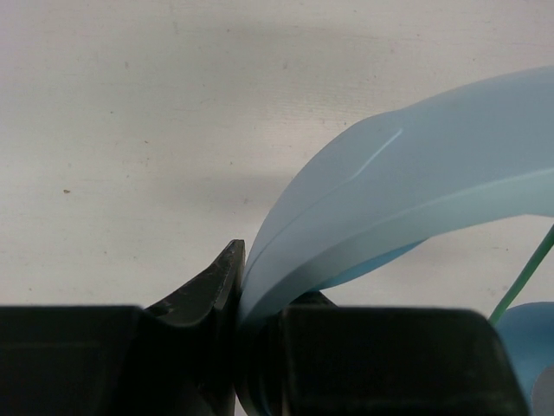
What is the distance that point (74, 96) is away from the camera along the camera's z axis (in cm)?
36.1

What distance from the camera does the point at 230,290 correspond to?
3.41 inches

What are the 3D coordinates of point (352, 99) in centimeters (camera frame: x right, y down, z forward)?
(9.0, -12.2, 36.9)

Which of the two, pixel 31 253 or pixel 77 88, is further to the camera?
pixel 31 253

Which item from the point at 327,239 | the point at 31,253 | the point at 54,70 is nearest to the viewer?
the point at 327,239

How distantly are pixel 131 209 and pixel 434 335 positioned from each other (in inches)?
15.32

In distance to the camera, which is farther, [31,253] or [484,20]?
[31,253]

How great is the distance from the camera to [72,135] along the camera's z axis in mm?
367

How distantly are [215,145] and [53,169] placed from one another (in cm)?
18.1

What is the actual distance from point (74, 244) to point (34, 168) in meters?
0.094

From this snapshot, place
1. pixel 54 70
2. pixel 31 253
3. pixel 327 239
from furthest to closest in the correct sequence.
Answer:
pixel 31 253, pixel 54 70, pixel 327 239

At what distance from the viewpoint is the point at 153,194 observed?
38.0 cm

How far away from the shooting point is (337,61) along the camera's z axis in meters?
0.363

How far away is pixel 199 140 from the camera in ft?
1.220

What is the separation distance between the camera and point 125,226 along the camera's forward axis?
38.5 centimetres

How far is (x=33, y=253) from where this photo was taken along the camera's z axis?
38.7cm

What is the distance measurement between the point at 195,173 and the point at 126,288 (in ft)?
0.517

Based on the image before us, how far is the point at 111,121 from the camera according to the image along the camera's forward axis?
1.200ft

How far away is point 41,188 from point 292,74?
0.995 ft

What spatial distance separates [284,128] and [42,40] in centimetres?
26.9

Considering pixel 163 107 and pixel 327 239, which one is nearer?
pixel 327 239

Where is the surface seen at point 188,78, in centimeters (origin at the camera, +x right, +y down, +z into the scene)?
(-8.8, -14.2, 36.1)

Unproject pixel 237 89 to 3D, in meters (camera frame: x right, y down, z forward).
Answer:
(-0.035, -0.130, 0.364)
